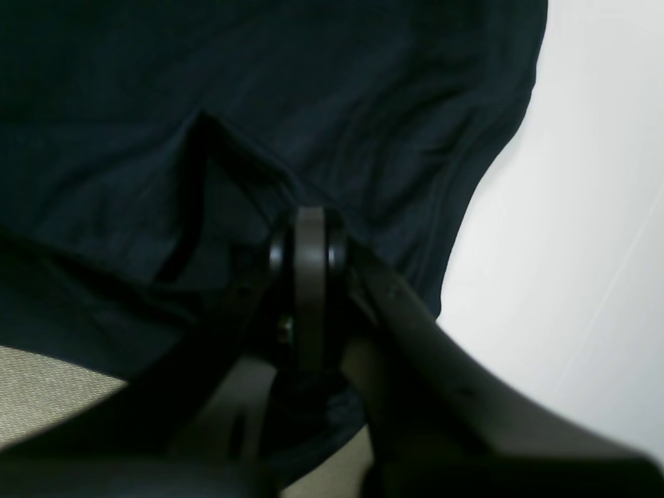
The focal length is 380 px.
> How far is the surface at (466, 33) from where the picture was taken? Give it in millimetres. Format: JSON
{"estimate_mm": 247}
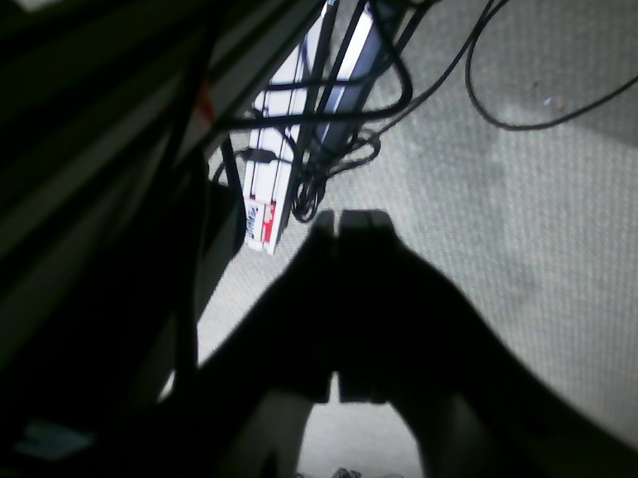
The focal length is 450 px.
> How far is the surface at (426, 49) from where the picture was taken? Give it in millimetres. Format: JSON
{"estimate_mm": 514}
